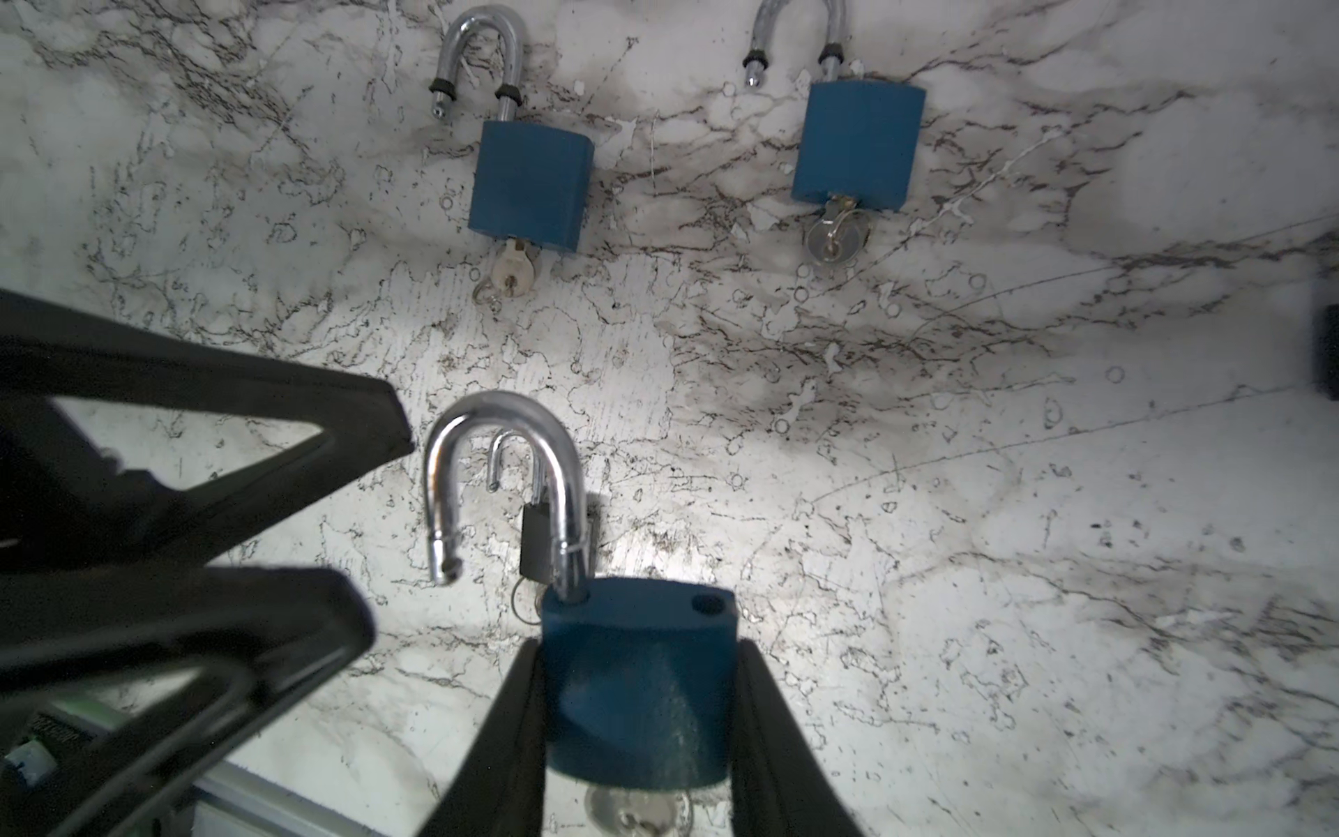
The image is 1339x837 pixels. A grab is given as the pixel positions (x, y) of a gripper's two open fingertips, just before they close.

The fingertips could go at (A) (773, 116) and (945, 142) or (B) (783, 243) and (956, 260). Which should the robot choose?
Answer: A

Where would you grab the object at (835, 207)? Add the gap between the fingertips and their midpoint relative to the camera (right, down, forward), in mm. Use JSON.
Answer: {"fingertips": [[762, 173], [933, 195]], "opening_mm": 59, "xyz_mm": [70, -73, 168]}

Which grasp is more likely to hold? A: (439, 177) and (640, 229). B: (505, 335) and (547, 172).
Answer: A

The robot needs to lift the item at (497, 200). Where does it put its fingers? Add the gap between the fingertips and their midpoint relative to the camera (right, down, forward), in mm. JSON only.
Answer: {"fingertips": [[460, 205], [612, 232]], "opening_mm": 66, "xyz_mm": [-47, -69, 189]}

